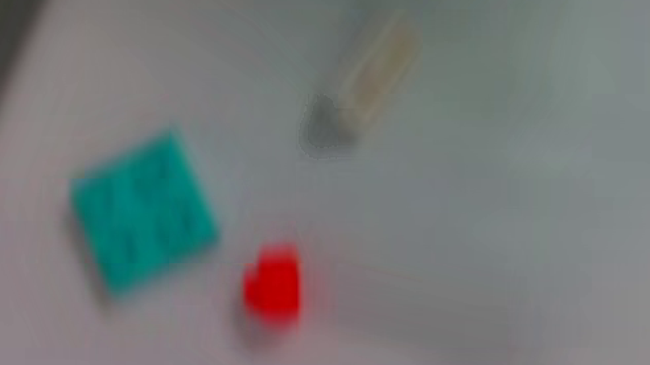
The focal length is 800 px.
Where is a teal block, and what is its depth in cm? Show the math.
Position in the image: (143, 209)
Edge pixels: (114, 160), (168, 268)
Size in pixels = √((168 - 114)² + (268 - 160)²) = 121 px
Actual size ≈ 3.6 cm
Depth = focal length · actual size / size in pixels = 800 · 3.6 / 121 = 23.8 cm
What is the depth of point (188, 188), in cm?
23.4
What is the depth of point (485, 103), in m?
0.256
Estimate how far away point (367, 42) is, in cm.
26.0
